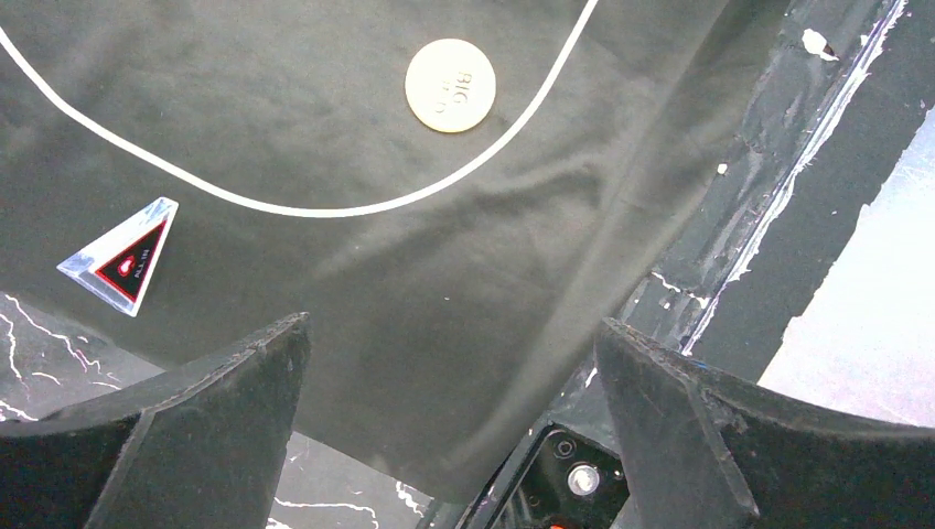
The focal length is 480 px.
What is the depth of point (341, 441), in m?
0.29
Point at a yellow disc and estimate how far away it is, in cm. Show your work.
Position in the image: (449, 76)
Edge pixels: (450, 39), (450, 131)
Apparent size = 131 - 39 = 92 px
Real size ≈ 5.1 cm
Depth = focal length · real size / apparent size = 480 · 5.1 / 92 = 26.6 cm
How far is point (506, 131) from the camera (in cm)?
27.5
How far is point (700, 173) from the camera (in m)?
0.29
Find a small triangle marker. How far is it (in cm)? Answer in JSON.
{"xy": [111, 265], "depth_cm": 23.3}
